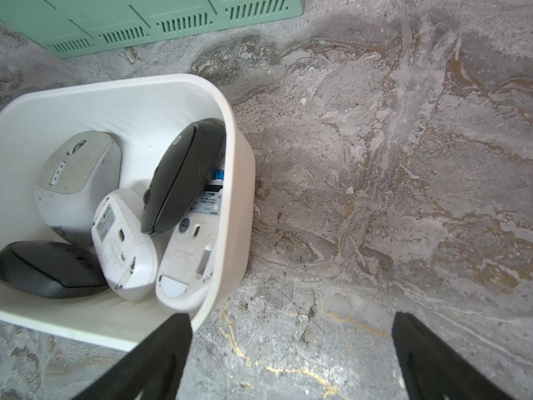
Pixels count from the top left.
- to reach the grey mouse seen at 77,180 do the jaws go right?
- Nope.
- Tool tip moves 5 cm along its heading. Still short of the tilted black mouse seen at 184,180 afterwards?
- Yep.
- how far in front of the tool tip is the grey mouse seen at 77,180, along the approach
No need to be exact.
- About 13 cm.
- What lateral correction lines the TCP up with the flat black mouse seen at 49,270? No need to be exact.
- Left: 19 cm.
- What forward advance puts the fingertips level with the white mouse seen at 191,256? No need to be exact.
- About 6 cm.
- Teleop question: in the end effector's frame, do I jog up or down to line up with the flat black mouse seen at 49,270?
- Down.
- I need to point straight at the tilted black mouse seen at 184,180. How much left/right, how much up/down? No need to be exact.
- Left: 8 cm; up: 3 cm.
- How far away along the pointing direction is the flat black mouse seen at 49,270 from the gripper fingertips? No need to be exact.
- About 7 cm.
